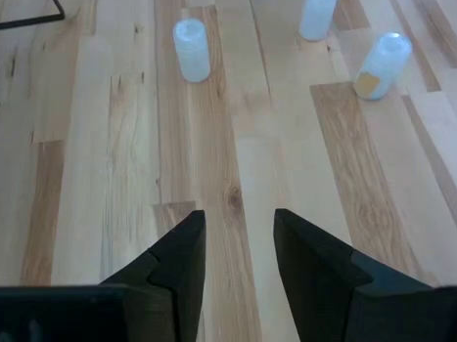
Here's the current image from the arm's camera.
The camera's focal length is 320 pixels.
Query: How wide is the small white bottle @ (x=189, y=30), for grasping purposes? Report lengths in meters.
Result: 0.033
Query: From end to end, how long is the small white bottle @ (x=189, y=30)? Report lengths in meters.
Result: 0.065
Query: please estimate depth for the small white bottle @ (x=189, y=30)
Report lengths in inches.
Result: 12.0
